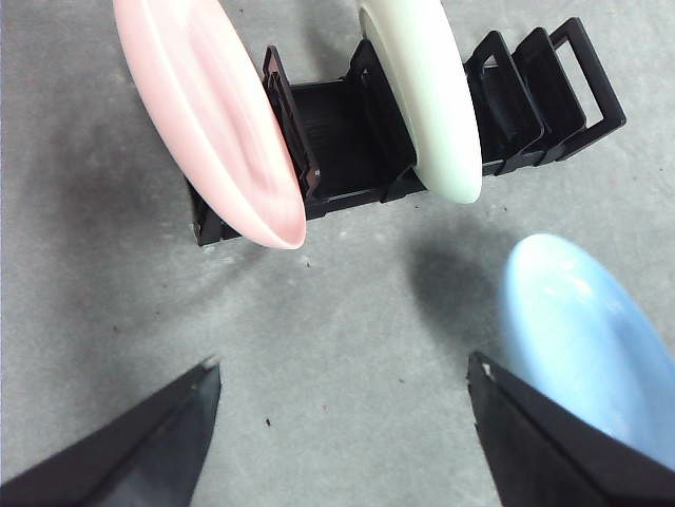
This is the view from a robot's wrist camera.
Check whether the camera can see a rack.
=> Yes.
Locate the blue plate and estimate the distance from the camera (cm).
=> (x=584, y=327), 39.1 cm
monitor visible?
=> No.
